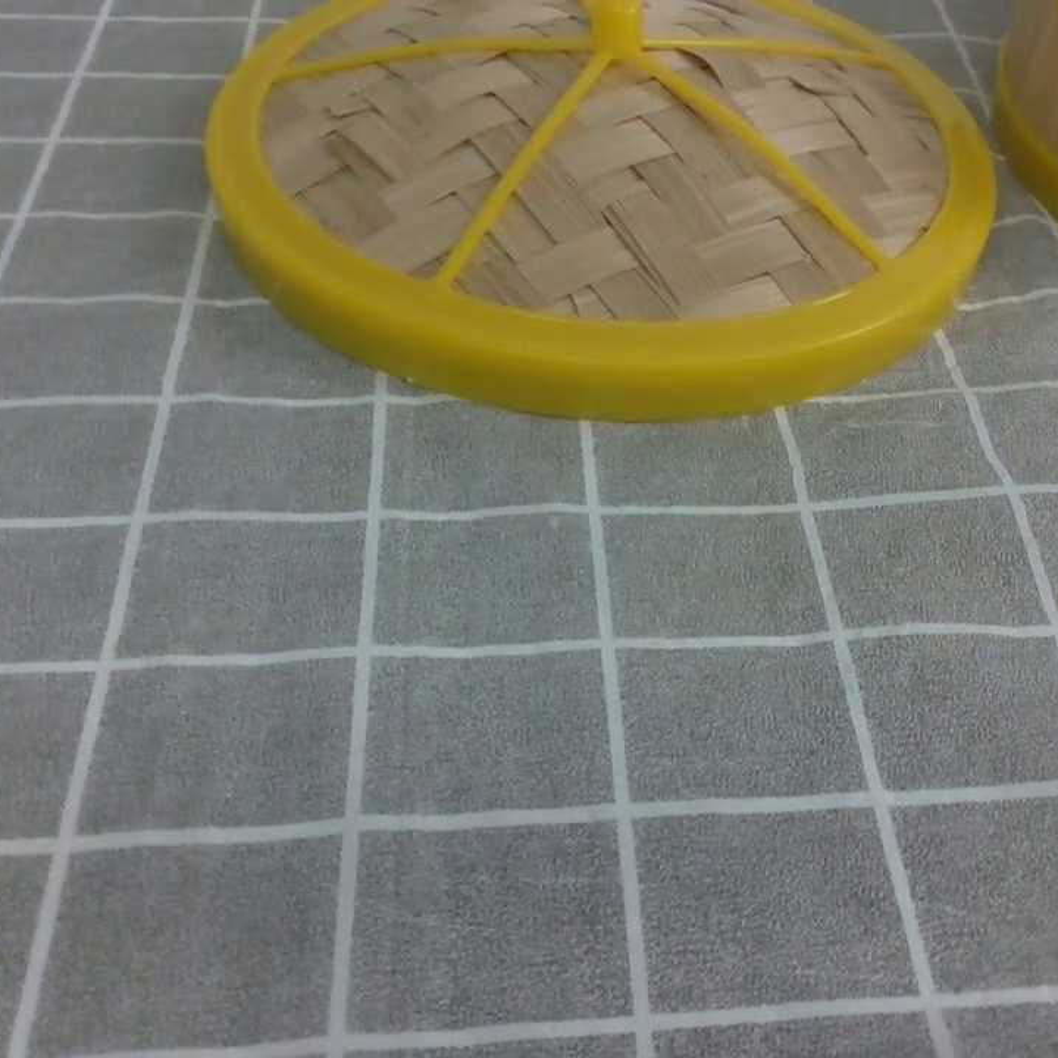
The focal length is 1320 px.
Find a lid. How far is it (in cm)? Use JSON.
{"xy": [606, 159], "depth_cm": 32.8}
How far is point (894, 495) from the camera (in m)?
0.297
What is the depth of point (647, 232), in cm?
31.7
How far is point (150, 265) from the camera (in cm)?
33.6
